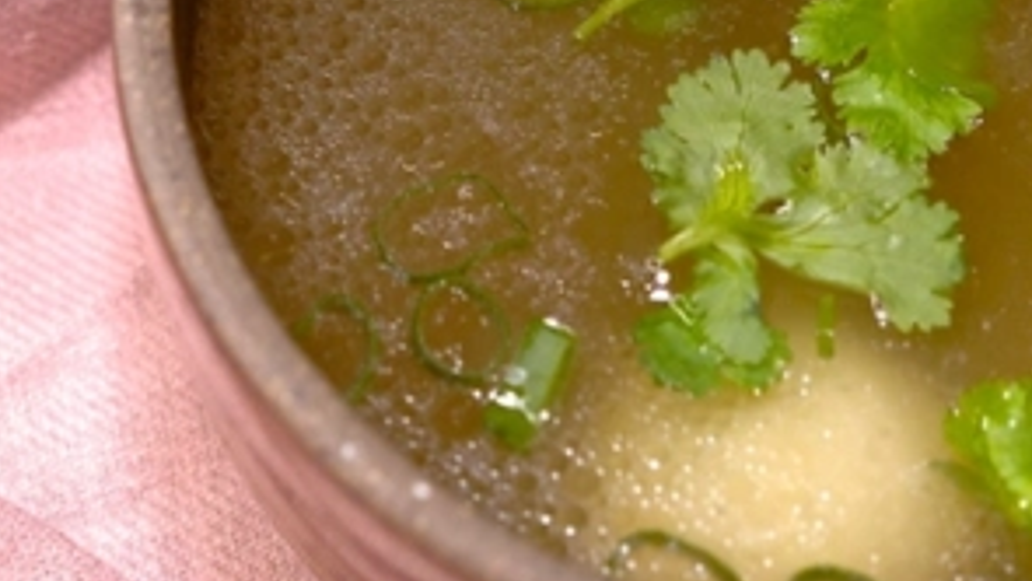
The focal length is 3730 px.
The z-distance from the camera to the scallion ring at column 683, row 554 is 0.32 m.
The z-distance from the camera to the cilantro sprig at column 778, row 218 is 0.33 m.
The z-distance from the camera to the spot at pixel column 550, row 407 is 0.32 m.
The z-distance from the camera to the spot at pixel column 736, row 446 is 0.32 m.
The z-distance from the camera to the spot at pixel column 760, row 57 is 0.34 m.
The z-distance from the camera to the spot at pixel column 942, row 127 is 0.33 m.
